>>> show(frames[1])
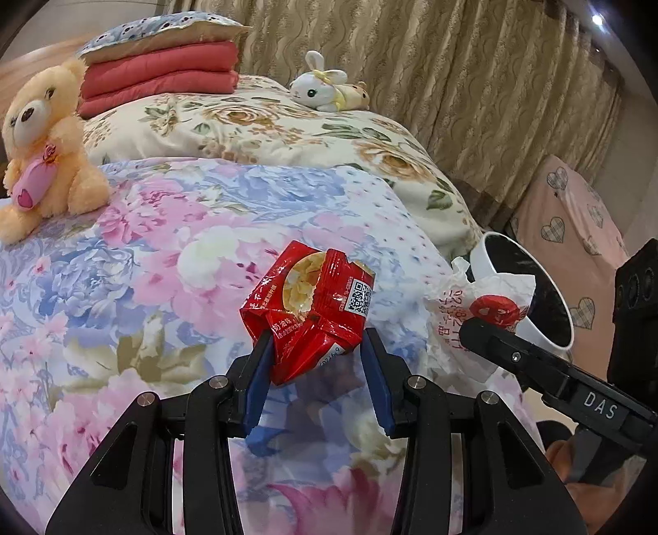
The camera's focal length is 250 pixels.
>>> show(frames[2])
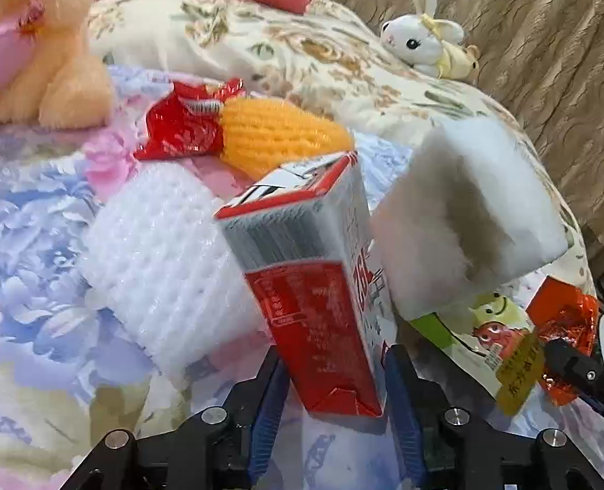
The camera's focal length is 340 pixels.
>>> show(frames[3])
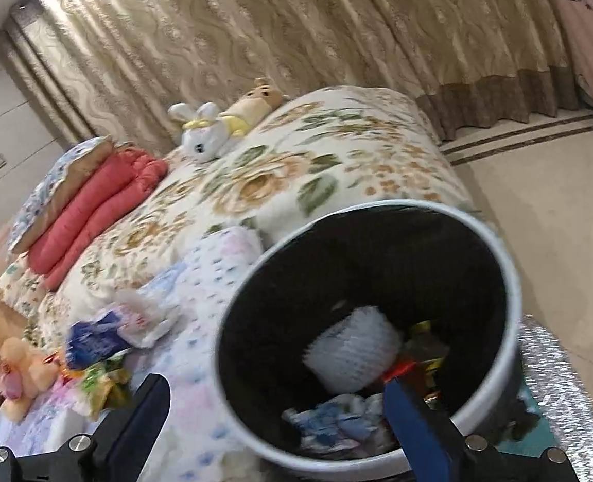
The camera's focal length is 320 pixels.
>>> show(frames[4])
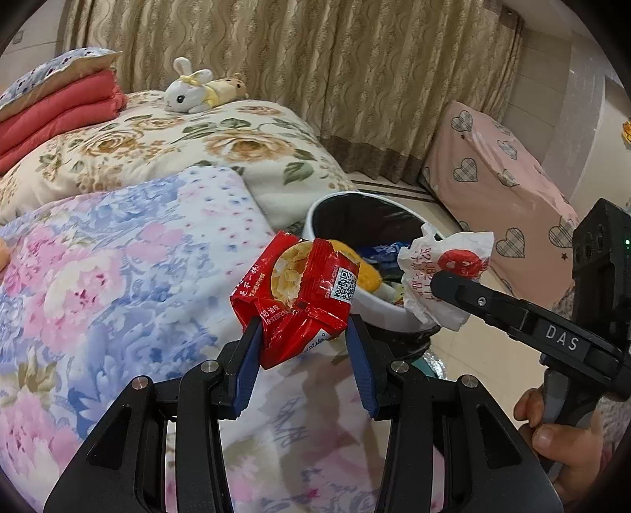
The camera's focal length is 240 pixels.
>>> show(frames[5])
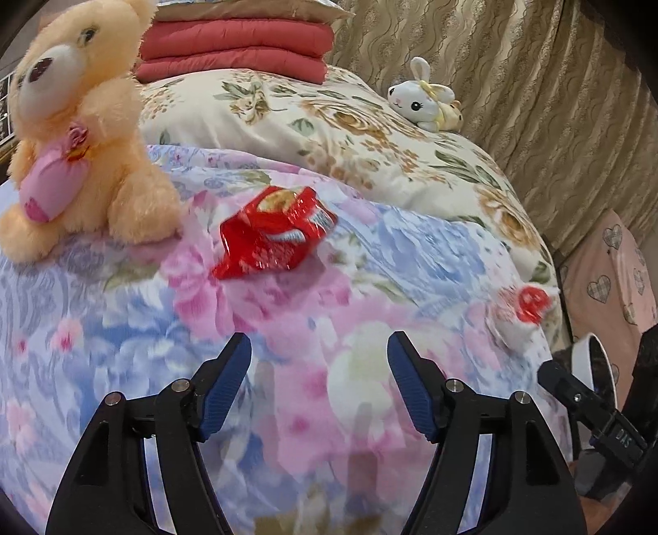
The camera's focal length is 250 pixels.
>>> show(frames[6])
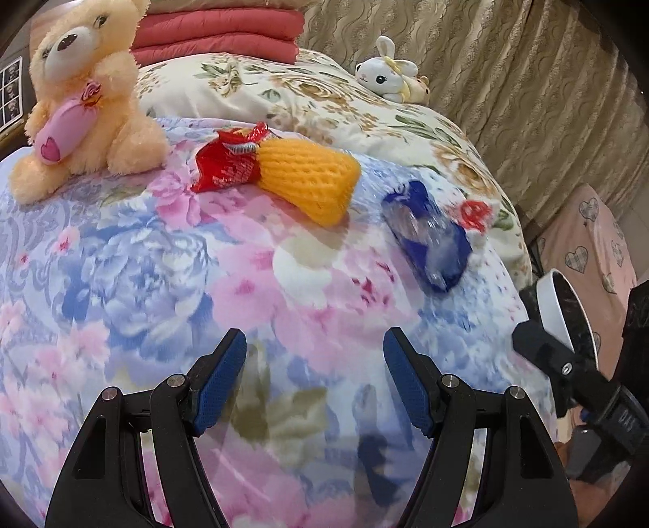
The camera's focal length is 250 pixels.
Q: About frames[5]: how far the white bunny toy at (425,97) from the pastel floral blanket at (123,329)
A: Approximately 743 millimeters.
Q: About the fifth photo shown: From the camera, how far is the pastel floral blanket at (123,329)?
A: Maybe 120 millimeters.
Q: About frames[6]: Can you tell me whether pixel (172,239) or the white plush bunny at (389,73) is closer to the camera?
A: Pretty sure it's pixel (172,239).
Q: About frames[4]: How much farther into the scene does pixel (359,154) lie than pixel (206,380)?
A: Something like 1557 millimeters.
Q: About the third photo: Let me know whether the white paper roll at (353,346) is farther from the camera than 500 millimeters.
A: no
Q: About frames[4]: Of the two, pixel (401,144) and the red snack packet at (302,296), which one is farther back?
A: Pixel (401,144) is the more distant one.
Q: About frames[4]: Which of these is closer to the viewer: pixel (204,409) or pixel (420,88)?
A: The closer one is pixel (204,409).
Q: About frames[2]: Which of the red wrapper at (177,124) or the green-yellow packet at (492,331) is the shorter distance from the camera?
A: The green-yellow packet sits closer.
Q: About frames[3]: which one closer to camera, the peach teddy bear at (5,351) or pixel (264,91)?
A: Closer: the peach teddy bear at (5,351)
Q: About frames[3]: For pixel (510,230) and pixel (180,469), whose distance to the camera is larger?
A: Pixel (510,230) lies farther out.
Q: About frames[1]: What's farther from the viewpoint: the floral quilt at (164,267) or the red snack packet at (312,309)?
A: The floral quilt sits farther back.
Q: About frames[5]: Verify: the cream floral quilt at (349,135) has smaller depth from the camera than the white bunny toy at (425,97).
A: yes
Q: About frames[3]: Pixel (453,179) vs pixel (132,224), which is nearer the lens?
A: Pixel (453,179) is closest.
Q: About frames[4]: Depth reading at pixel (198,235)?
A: It's roughly 261 millimeters from the lens.
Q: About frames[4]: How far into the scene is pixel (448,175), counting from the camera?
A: It's roughly 1457 millimeters from the lens.
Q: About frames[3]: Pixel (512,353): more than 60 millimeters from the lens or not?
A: yes
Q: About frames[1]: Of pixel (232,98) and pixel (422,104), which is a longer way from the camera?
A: That would be pixel (422,104).
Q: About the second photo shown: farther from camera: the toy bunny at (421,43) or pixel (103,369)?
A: The toy bunny at (421,43) is deeper.
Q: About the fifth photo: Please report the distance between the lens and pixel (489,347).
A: It's 182 millimeters away.
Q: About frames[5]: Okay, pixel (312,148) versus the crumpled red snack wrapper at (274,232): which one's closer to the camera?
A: That would be the crumpled red snack wrapper at (274,232).
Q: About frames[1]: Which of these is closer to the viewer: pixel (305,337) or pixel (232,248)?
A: It's pixel (305,337).
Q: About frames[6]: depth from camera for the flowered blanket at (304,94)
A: It's roughly 384 millimeters from the lens.
